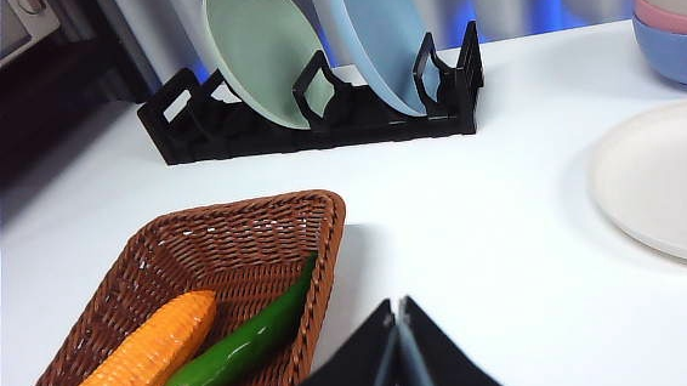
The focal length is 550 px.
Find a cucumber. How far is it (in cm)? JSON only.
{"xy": [239, 345], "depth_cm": 38.2}
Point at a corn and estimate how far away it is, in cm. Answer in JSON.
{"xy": [140, 361], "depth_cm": 37.2}
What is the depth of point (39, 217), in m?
0.695
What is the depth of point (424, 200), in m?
0.533
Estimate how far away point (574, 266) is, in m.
0.424
